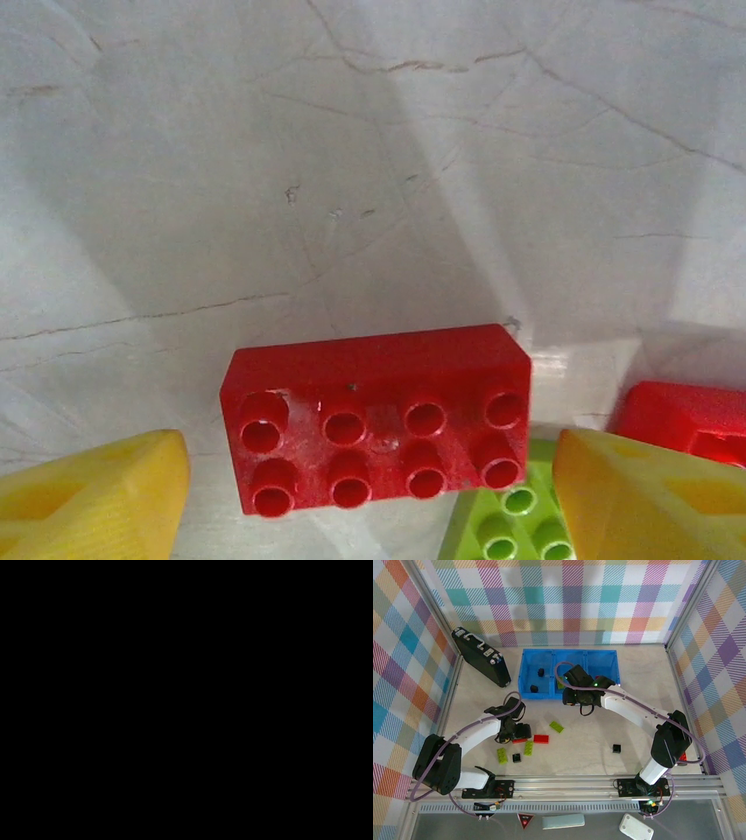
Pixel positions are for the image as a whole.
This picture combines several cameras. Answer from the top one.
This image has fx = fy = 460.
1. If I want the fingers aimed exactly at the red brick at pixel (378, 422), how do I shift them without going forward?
right: 0.1 in and up: 0.2 in
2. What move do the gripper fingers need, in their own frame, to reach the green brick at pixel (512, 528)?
right: 1.5 in, down: 1.5 in and forward: 0.4 in
